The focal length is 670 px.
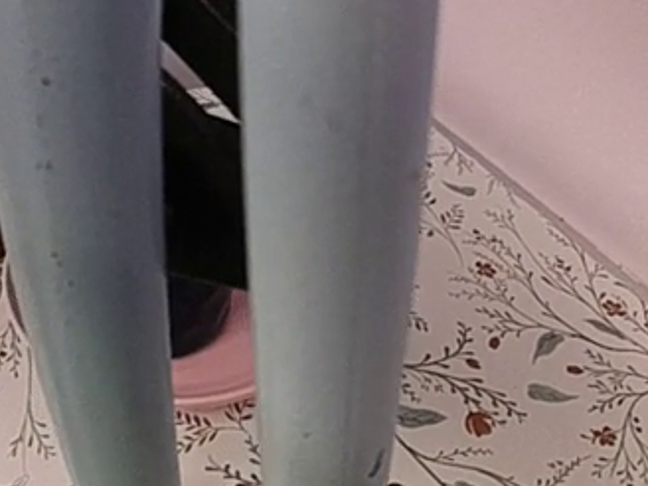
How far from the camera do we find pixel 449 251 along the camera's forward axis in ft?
1.488

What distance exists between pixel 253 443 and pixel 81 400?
0.263 m

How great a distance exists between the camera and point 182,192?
3.46 inches

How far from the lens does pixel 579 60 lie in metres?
0.468

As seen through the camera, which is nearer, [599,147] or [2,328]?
[2,328]

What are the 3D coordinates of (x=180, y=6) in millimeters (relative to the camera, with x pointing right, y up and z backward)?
(-20, 32, -87)

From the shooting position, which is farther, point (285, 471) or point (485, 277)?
point (485, 277)

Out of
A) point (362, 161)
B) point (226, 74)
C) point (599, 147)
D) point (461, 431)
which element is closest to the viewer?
point (362, 161)

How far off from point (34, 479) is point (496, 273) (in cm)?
30.7

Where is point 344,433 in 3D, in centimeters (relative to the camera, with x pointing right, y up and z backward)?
(0.2, -1.8, -6.3)

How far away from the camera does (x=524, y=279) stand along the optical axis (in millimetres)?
439

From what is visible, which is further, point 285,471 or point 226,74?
point 226,74

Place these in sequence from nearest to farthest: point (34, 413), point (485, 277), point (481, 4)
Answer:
point (34, 413), point (485, 277), point (481, 4)

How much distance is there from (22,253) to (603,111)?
0.476 metres

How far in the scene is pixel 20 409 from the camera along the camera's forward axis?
0.312 metres

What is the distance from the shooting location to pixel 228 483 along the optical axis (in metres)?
0.302

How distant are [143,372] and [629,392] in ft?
1.200

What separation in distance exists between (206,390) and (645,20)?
14.46 inches

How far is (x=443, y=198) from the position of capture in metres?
0.501

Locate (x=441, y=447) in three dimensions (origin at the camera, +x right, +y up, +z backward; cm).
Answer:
(6.0, -10.5, -33.1)

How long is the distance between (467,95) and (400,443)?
354 mm

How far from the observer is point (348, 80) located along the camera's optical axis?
0.047 meters

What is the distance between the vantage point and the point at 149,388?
0.074 meters
